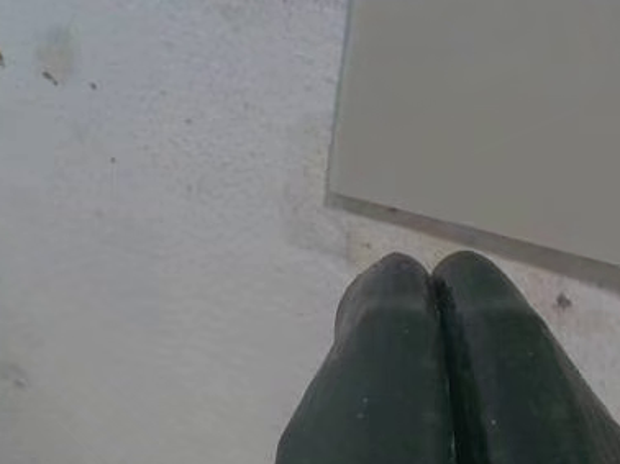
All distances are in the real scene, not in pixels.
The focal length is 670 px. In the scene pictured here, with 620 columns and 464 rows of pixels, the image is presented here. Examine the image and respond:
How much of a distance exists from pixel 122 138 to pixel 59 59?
1.78 inches

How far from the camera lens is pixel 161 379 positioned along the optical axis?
0.33 meters

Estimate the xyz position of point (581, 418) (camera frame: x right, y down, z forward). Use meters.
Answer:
(0.026, 0.018, 0.062)

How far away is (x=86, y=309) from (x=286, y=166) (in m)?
0.15

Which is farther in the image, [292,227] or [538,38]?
[292,227]

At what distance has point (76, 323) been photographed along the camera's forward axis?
1.162 ft

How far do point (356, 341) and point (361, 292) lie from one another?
0.046ft

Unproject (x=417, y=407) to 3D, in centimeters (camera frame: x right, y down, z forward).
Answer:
(1.0, 1.7, 6.3)

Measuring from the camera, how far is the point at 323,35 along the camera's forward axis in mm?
229

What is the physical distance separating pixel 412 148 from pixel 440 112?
0.02 meters

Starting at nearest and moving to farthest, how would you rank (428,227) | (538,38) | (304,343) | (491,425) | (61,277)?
1. (491,425)
2. (538,38)
3. (428,227)
4. (304,343)
5. (61,277)

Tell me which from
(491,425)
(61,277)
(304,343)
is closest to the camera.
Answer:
(491,425)

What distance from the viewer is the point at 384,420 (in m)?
0.06

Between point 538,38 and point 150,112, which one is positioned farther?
point 150,112

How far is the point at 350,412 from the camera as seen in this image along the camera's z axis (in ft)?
0.21

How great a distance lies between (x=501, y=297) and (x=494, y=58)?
0.14 meters

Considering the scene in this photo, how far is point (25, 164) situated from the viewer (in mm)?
337

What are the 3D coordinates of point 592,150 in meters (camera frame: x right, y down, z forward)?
(0.083, -0.024, 0.190)

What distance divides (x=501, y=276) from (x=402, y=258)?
14 millimetres

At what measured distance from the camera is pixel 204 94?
26.5 cm

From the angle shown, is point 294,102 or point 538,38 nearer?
point 538,38

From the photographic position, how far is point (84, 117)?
0.30 meters

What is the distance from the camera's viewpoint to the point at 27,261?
0.36 metres
